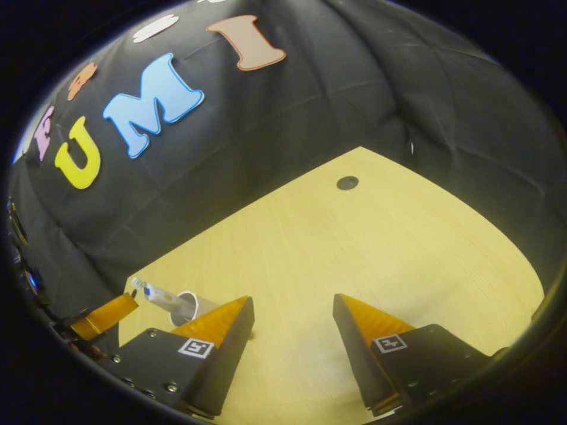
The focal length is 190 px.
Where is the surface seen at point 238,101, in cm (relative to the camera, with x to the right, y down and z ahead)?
(-13.8, -37.8, 46.4)

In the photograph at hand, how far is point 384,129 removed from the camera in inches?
22.01

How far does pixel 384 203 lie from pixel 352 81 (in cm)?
48.9

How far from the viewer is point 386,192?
1.248ft

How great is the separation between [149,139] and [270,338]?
69.9 cm

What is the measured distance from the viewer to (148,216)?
60.2 centimetres

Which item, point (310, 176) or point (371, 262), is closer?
point (371, 262)

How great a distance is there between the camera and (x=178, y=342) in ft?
0.203

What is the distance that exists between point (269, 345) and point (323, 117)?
68.2cm

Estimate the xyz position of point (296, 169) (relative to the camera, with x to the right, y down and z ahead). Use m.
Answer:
(0.042, -0.162, 0.614)

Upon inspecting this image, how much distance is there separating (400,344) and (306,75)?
687 mm

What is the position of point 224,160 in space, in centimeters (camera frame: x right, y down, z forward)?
(-18.7, -18.7, 55.6)

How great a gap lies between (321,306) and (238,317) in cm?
19.8

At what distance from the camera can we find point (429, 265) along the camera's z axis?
21.9 centimetres

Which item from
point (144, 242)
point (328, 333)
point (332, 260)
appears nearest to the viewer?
point (328, 333)

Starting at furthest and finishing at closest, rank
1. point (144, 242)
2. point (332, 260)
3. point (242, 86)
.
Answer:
1. point (144, 242)
2. point (242, 86)
3. point (332, 260)

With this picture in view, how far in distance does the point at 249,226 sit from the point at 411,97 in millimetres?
708

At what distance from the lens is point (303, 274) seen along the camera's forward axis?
325 millimetres

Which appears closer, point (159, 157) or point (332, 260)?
point (332, 260)

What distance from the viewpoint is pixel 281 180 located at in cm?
62.4

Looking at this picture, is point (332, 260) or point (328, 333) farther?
point (332, 260)

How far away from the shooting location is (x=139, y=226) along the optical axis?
2.015 ft

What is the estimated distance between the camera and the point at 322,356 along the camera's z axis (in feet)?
0.625
